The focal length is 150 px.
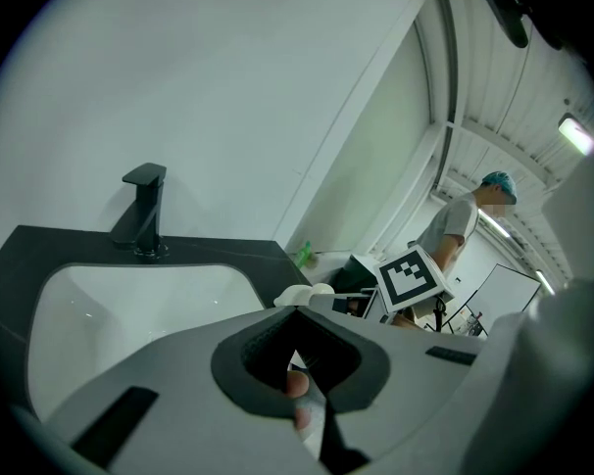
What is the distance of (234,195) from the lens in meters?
0.35

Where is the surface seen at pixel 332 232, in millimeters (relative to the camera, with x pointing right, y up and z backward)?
(318, 43, -1292)

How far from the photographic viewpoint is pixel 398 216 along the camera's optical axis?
8.006 feet

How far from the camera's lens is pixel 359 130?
0.71 metres

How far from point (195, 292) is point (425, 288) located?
0.35 metres

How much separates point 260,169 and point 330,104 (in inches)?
11.01

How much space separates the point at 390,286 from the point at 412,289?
0.02 metres

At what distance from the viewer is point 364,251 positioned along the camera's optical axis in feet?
6.47

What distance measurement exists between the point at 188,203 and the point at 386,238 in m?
3.01

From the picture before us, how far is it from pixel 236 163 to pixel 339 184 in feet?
2.53

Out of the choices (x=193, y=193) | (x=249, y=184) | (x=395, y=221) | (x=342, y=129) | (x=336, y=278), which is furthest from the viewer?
(x=395, y=221)

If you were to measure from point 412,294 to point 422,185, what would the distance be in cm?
317.5

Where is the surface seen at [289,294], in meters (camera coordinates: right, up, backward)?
(-0.014, -0.110, -0.275)

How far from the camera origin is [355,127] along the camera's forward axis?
682 millimetres

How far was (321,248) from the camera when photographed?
4.428 feet

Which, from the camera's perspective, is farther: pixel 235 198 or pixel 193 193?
pixel 235 198

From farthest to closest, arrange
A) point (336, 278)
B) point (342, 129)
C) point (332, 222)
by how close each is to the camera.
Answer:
point (336, 278) → point (332, 222) → point (342, 129)

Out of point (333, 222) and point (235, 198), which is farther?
point (333, 222)

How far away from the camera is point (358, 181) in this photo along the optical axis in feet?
3.41

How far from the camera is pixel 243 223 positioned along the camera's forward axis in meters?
0.42

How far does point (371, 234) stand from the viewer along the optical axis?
1879mm

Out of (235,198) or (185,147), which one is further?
(235,198)

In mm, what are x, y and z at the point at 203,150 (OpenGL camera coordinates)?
(-189, 177, -242)
